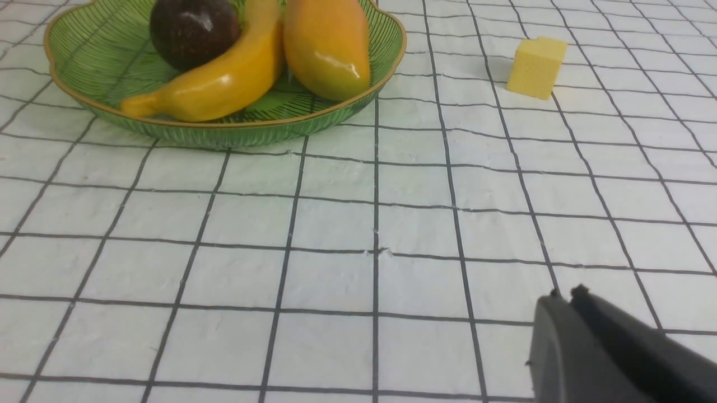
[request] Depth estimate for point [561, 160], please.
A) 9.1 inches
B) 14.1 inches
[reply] B)
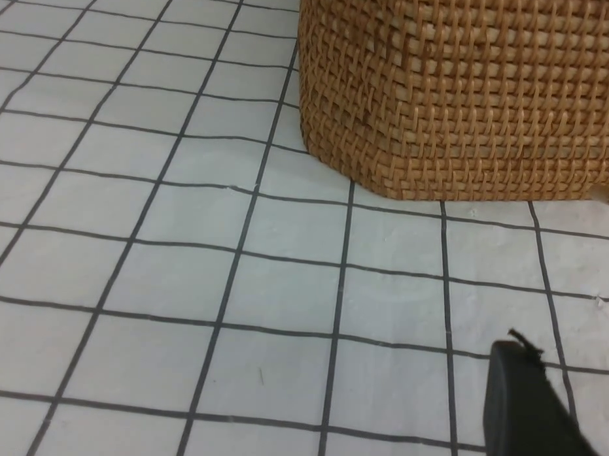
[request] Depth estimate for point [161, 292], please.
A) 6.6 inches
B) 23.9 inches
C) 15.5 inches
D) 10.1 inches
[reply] D)
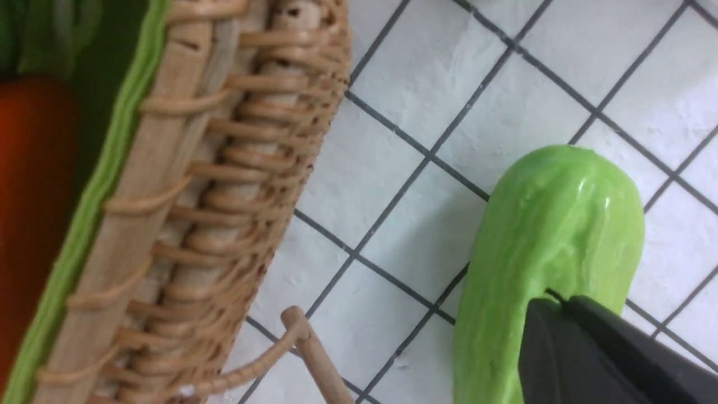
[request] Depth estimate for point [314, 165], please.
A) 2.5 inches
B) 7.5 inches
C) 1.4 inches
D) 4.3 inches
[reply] B)
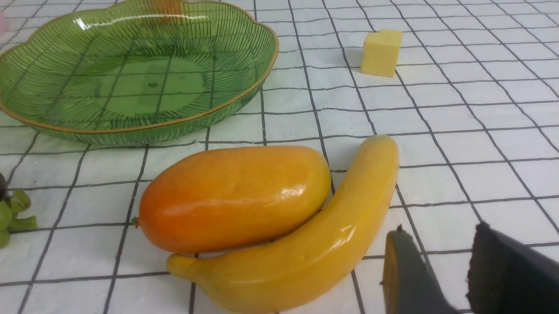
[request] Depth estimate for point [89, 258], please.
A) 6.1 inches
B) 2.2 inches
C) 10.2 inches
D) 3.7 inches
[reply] C)
